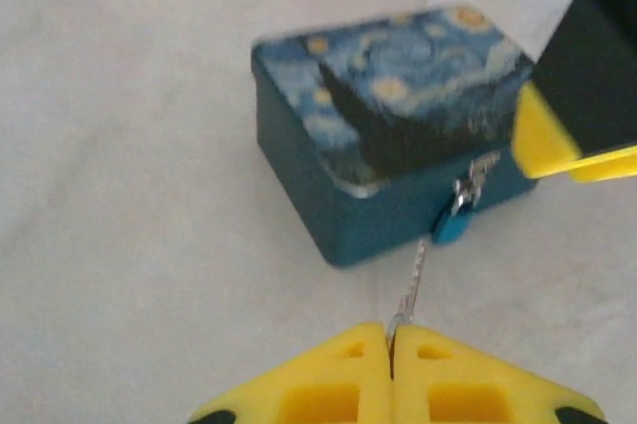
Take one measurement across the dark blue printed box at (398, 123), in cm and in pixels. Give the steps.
Physical size ≈ 14.3 cm
Endpoints: (380, 20), (418, 235)
Size in pixels = sqrt((418 - 380)^2 + (235 - 20)^2) = 218 px
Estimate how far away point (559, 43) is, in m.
0.180
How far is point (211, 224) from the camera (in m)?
0.300
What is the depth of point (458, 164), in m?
0.268
